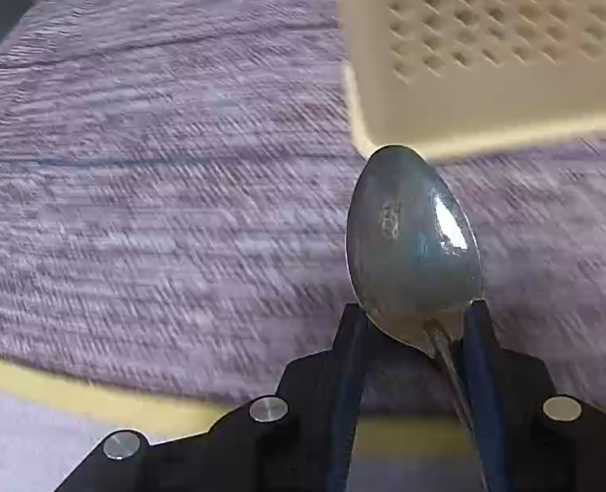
From the camera's viewpoint, the closer of pixel (161, 333) and the metal spoon at (414, 243) is the metal spoon at (414, 243).
Measured from the camera, pixel (490, 250) is 13.4 centimeters away.
The distance between the lens and pixel (406, 219) is 11.6 centimeters.
Of pixel (206, 423) and pixel (298, 5), the one in front from the camera's view is pixel (206, 423).
From the metal spoon at (414, 243) to pixel (490, 250) it is 3.3 centimeters.
Along the camera's viewing axis, pixel (427, 405) is 11.7 centimeters out.
Pixel (522, 100) lies at roughly 13.4 centimeters from the camera.
The real-world distance between pixel (406, 219) and pixel (298, 5) is approximately 15.0 centimeters.
